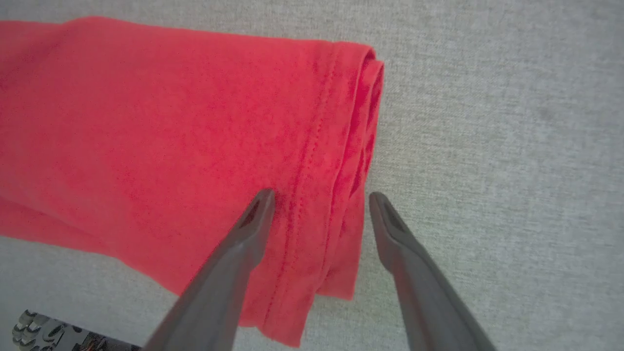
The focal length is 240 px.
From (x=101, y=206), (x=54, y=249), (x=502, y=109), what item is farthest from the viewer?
(x=54, y=249)

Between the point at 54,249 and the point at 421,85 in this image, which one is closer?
the point at 421,85

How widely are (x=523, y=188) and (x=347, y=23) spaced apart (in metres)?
0.109

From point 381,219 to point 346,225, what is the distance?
0.023 m

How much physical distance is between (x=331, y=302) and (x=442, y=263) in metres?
0.058

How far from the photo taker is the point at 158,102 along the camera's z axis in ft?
0.384

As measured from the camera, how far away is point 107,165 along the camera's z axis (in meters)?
0.123

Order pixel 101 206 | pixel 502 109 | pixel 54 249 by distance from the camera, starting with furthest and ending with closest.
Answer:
pixel 54 249, pixel 101 206, pixel 502 109

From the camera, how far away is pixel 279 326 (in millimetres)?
110

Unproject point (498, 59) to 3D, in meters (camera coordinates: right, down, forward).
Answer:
(0.082, -0.050, 0.103)

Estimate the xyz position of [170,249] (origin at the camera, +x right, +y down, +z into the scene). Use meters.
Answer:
(-0.074, 0.039, 0.123)

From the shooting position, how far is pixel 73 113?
124mm

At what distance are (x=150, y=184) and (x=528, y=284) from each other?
0.190 m

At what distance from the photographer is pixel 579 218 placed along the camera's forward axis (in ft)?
0.339

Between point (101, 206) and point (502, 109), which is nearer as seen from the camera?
point (502, 109)

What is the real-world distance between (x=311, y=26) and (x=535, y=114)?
108 millimetres

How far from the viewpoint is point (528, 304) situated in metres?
0.109

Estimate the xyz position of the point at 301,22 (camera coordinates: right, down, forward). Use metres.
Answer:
(-0.005, -0.072, 0.113)

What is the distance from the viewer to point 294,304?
0.353 ft

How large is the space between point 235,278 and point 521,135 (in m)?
0.128

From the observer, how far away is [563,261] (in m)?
0.106

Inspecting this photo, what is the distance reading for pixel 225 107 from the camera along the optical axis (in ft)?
0.369
